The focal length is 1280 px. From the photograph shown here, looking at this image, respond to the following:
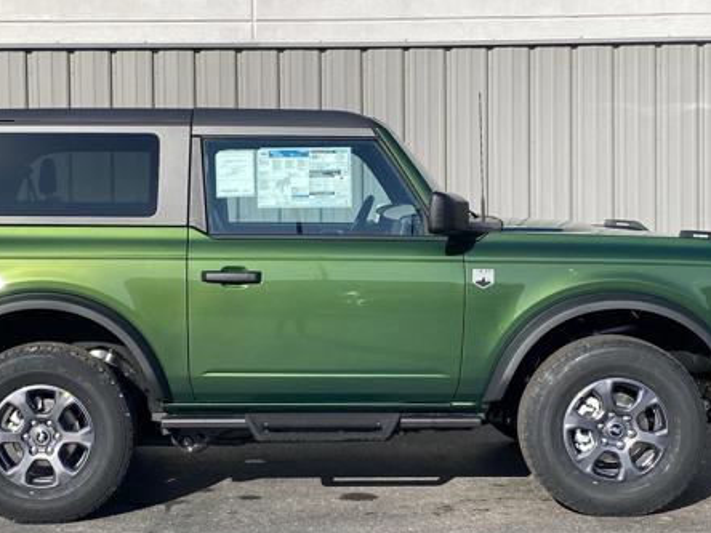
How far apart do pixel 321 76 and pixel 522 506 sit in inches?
183

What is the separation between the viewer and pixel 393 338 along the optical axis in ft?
20.2

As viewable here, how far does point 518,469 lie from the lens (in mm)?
7253

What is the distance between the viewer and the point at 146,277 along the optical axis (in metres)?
6.05

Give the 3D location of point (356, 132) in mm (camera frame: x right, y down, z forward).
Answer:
(3, -658, 6304)

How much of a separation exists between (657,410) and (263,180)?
220 centimetres

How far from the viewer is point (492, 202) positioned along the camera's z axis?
1008cm

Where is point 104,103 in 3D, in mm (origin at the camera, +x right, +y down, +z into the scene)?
(-1947, -1270, 9920)

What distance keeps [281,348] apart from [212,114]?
1218mm

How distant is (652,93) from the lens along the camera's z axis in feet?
33.4

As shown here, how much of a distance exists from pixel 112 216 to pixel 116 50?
4.07 m

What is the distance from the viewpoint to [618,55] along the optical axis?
10184 mm

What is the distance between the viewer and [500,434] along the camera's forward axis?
8304 millimetres

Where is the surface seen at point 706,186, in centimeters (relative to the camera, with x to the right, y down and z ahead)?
(274, -62, 1017)

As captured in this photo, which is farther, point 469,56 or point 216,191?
point 469,56

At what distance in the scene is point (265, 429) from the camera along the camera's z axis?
6.13 metres

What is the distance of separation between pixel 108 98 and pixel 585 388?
5178mm

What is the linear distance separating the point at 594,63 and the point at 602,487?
16.0ft

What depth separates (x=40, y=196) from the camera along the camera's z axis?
617 centimetres

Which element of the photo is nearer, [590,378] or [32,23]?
[590,378]

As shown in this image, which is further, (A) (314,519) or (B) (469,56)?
(B) (469,56)
